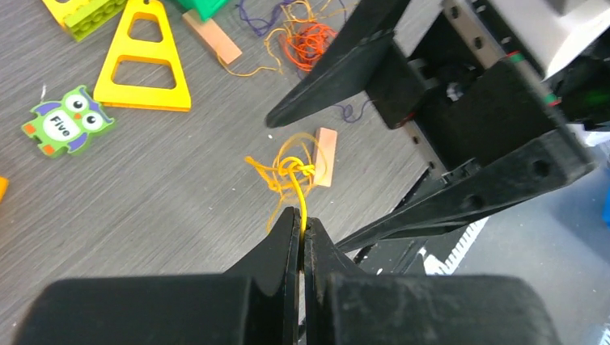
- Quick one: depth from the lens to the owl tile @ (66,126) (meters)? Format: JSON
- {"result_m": 0.34}
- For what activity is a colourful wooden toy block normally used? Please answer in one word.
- Building
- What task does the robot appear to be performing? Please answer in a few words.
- Picking up yellow string
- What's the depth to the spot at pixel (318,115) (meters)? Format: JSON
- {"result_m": 0.47}
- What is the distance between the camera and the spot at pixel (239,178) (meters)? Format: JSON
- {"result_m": 0.42}
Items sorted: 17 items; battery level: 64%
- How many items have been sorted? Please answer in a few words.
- 17 items
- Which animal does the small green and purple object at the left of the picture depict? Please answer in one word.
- Owl
